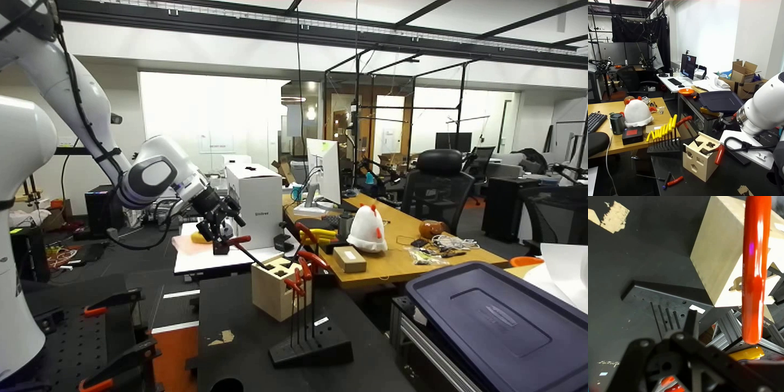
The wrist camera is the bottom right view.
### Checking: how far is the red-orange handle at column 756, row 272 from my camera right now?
0.138 m.

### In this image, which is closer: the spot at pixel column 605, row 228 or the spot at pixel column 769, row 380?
The spot at pixel column 769, row 380.

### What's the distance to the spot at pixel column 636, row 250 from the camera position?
0.386 m.

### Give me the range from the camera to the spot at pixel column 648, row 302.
0.464 m.

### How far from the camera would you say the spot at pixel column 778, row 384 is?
0.078 m.

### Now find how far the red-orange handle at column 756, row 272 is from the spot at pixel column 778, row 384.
0.081 m.

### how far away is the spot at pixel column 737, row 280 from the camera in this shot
0.340 m.

